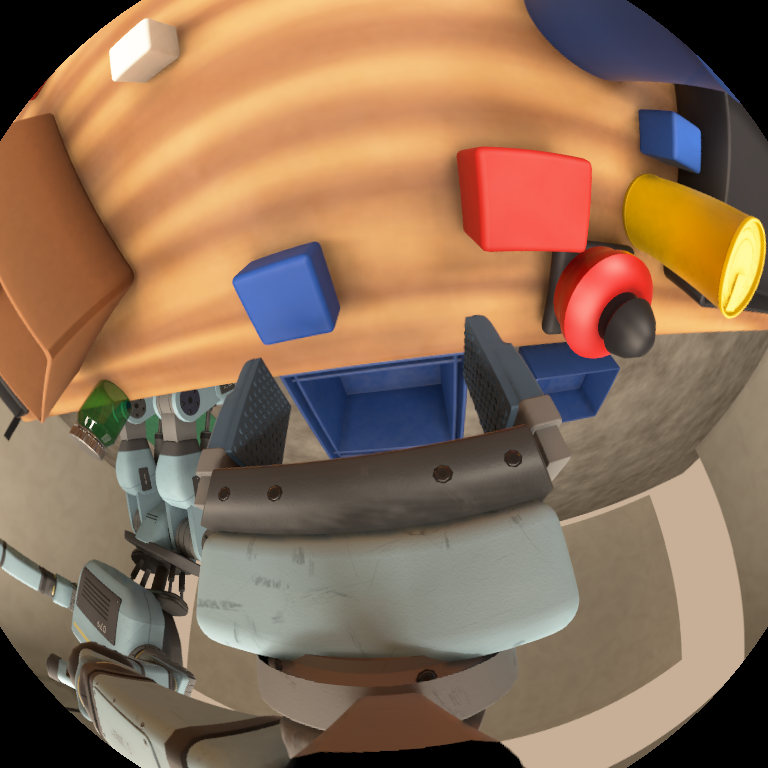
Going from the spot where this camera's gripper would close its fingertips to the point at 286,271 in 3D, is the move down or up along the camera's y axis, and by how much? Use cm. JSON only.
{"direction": "up", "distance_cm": 4.9}

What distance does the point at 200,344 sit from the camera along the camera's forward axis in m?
0.194

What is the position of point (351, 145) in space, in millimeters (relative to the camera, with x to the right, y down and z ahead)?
(-17, -123, 103)

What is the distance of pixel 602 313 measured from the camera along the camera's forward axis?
115 millimetres

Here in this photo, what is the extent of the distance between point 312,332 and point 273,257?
5.0 cm

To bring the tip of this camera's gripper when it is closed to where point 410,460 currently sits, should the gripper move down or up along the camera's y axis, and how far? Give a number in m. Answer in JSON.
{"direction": "down", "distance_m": 0.027}

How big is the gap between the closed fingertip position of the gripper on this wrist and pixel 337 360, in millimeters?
82

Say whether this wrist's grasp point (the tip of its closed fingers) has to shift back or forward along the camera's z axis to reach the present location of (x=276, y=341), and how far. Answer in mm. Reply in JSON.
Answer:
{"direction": "forward", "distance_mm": 27}

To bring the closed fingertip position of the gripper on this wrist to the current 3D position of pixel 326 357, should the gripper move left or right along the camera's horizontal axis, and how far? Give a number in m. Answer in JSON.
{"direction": "left", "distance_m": 0.036}

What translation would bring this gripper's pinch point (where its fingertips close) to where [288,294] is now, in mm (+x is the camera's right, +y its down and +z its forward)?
(-43, -39, 5)

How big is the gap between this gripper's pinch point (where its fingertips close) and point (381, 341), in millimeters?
67

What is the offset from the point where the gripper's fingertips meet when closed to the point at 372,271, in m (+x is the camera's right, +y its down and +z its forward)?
(0.001, -0.060, 0.026)

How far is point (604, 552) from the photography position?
10.926ft

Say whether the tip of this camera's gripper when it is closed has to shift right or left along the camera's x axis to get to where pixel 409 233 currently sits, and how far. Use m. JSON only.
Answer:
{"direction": "right", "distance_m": 0.023}

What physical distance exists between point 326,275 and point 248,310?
0.050 m

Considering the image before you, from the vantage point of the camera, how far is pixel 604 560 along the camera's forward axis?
10.569 ft

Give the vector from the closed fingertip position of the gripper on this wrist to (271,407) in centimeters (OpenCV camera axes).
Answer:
(-4.5, 2.0, -0.8)

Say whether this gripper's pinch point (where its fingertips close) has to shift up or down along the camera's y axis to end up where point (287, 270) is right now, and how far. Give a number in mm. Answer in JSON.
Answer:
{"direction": "up", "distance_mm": 49}

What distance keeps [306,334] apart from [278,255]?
49 millimetres

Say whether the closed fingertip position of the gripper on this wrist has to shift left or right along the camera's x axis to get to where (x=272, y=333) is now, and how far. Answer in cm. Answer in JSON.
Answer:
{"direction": "left", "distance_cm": 5.9}
